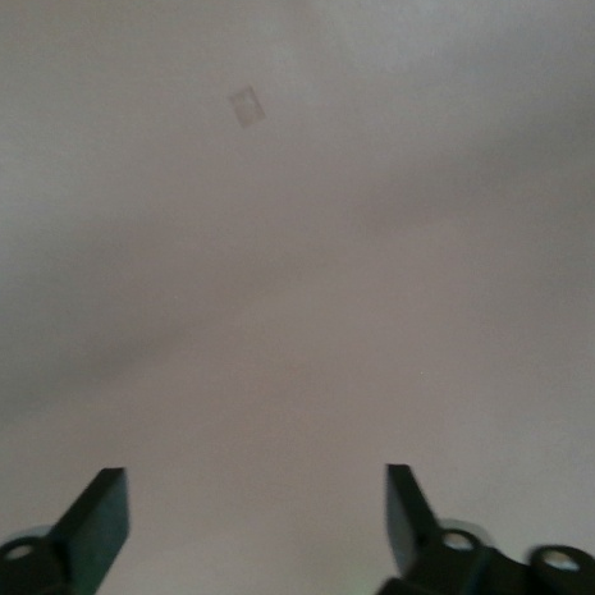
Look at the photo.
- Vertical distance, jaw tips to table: 32.9 centimeters.
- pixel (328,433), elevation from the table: 0.0 centimeters.
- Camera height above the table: 46.5 centimeters.
